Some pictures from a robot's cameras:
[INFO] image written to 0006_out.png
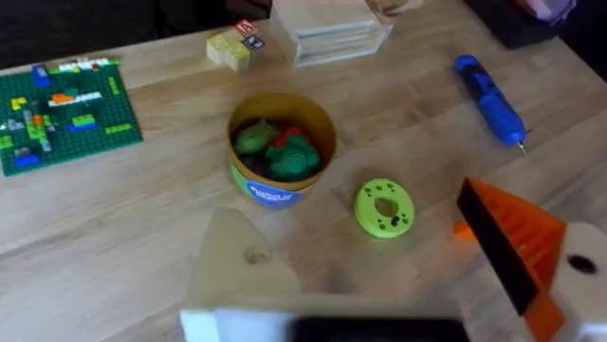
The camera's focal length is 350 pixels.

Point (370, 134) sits 58.3 centimetres from the camera.
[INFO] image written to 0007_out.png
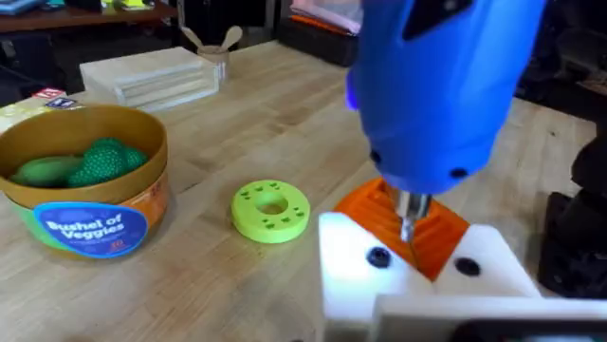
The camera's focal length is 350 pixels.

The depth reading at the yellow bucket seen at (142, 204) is 30.6 centimetres.
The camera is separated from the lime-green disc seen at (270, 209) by 40.3 centimetres.
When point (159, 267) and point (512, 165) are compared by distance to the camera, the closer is point (159, 267).
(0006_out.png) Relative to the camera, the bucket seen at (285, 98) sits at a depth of 46.3 centimetres.
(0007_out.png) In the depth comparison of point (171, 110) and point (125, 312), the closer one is point (125, 312).
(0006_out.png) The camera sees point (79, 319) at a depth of 37.3 centimetres.
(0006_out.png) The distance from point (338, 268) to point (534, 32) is 70.9 centimetres.
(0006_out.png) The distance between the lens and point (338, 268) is 46.1 centimetres.
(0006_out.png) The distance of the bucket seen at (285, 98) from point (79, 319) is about 35.1 centimetres.
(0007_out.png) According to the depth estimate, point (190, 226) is 37.4 centimetres from the camera.
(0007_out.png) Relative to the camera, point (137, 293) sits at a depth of 30.4 centimetres.
